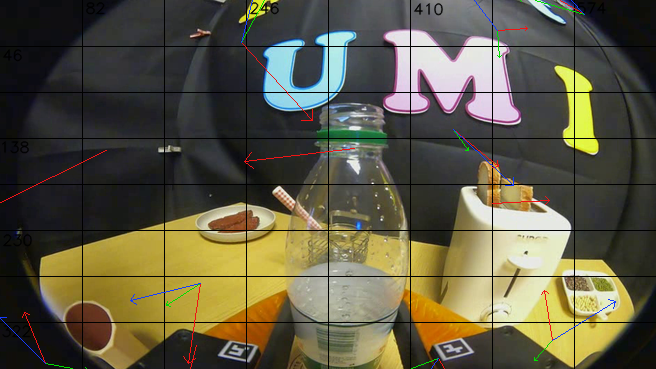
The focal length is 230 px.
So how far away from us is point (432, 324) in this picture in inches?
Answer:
3.2 inches
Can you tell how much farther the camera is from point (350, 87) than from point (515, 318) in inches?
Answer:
16.1 inches
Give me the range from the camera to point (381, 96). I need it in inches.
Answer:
19.6 inches
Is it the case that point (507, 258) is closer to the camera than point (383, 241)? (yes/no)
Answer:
no
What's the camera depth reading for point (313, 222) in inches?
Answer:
3.7 inches
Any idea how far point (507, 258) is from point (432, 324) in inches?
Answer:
4.4 inches
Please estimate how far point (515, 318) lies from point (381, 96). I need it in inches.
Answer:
21.5 inches
